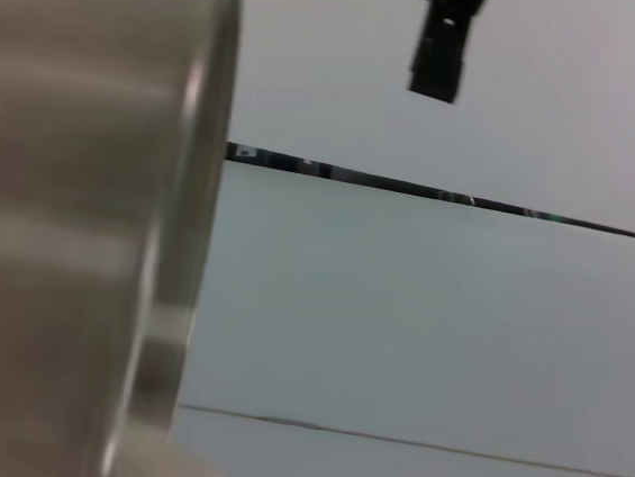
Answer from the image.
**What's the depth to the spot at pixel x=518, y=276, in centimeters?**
80.3 centimeters.

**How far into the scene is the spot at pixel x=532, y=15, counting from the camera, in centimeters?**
75.6 centimeters.

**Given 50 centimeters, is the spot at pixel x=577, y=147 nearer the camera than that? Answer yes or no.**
No.

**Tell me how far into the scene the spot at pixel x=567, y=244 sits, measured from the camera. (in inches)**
34.6 inches.

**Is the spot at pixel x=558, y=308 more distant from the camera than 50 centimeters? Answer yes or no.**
Yes.

